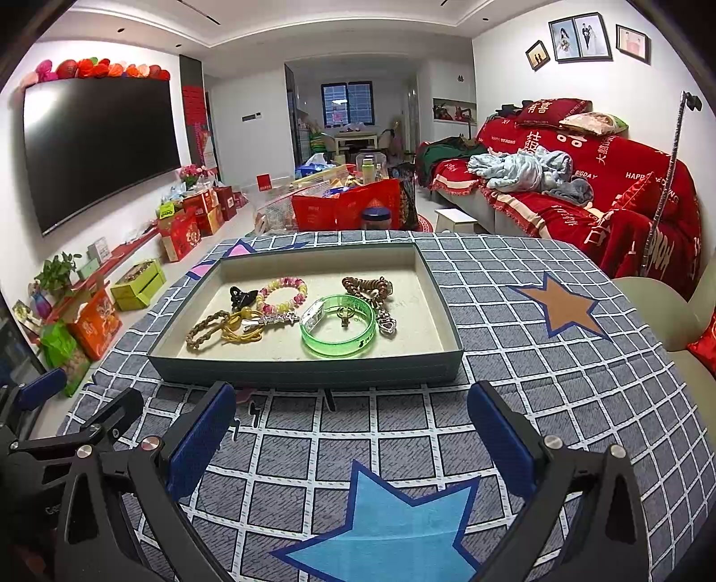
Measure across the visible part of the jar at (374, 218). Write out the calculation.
True size ≈ 8.4 cm
Endpoints: (361, 218), (390, 218)
Size in pixels = 390 - 361 = 29 px
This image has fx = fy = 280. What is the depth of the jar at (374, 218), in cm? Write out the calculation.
Depth = focal length · true size / size in pixels = 280 · 8.4 / 29 = 81.1 cm
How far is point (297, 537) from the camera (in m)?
0.122
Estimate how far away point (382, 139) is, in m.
5.072
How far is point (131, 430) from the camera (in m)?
0.177
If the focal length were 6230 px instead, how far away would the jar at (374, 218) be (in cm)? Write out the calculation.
Depth = focal length · true size / size in pixels = 6230 · 8.4 / 29 = 1804.6 cm
